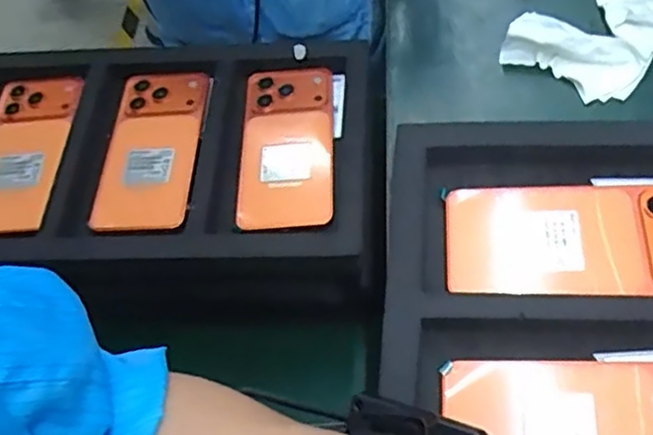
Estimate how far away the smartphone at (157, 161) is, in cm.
55.0
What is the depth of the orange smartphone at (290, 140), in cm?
55.5
